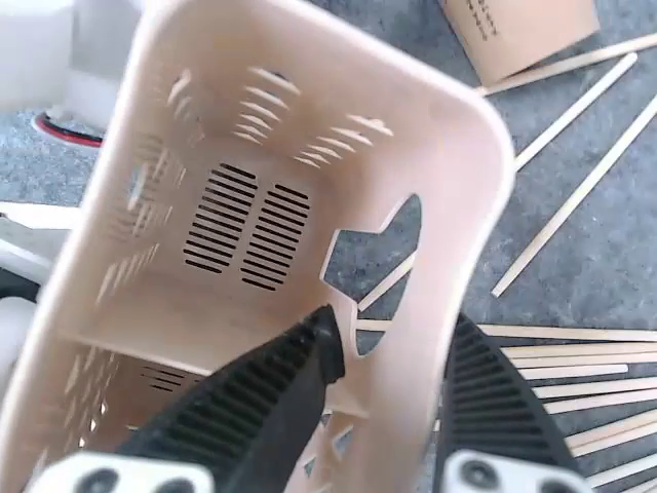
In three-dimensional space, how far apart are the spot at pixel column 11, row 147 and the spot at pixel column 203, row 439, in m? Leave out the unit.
0.288
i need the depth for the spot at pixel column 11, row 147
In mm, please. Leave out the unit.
288
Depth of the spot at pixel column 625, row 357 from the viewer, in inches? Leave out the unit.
13.5
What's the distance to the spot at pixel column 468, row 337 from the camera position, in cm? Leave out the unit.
11.8
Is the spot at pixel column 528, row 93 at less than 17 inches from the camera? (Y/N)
Y
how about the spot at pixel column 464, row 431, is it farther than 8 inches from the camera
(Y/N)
N
